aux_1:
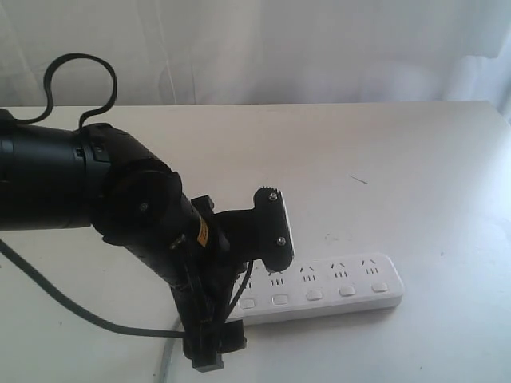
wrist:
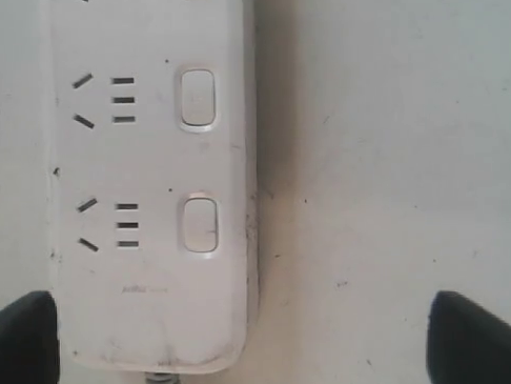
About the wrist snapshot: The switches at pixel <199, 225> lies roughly 0.05 m from the fingertips.
